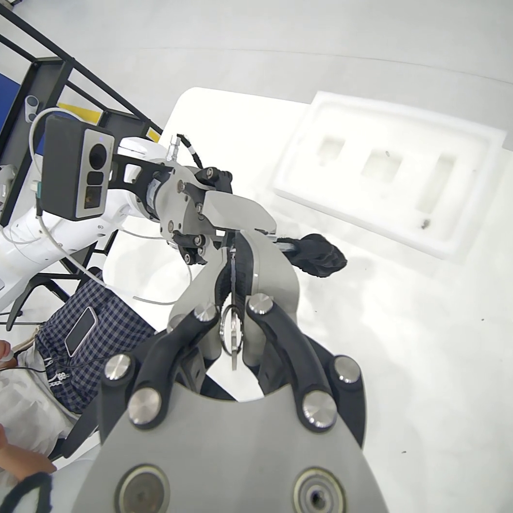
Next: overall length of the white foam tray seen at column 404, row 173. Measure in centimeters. 32.1 centimetres
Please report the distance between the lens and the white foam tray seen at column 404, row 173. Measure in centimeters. 35.9 centimetres
